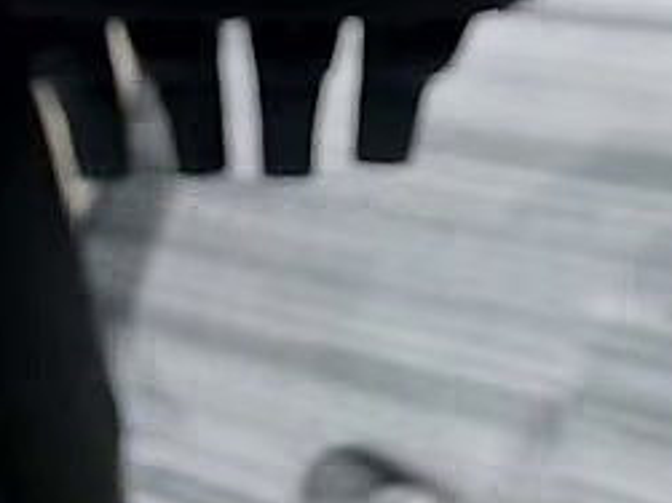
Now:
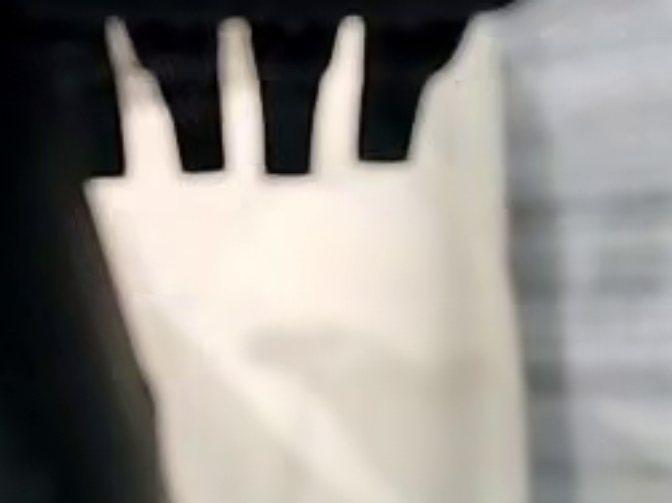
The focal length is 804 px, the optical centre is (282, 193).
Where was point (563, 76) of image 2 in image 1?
hidden
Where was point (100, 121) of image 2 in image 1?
on the gripper
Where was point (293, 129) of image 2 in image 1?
on the gripper
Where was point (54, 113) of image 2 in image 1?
on the gripper
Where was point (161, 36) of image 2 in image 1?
on the gripper
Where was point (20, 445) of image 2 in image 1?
on the gripper
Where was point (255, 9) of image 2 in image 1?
on the gripper
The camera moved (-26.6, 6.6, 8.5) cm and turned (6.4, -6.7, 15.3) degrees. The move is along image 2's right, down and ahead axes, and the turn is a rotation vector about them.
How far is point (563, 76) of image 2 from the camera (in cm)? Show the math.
Match in image 1: hidden, so can't triangulate
Depth ≈ 70.7 cm
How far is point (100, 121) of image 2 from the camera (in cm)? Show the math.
Match in image 1: it moves with the camera, so can't triangulate
Depth ≈ 12.5 cm
